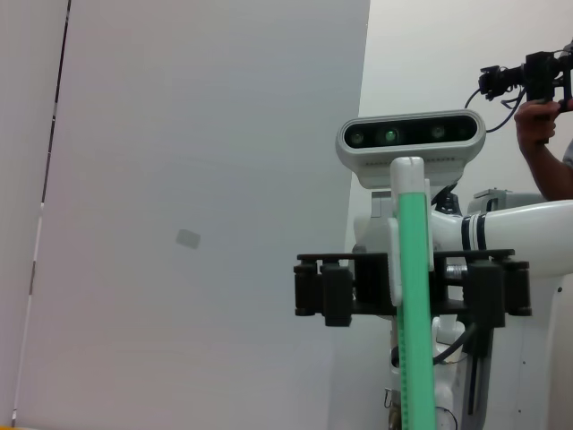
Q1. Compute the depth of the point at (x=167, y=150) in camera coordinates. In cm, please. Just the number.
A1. 72.8

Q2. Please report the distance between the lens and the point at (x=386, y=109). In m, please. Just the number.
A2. 2.478

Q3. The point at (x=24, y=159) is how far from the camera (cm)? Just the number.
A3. 68.1

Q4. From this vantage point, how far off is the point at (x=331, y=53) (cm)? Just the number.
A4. 72.3

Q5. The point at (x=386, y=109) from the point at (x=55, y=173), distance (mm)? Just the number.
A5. 1959

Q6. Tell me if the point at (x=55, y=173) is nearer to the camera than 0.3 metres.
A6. nope

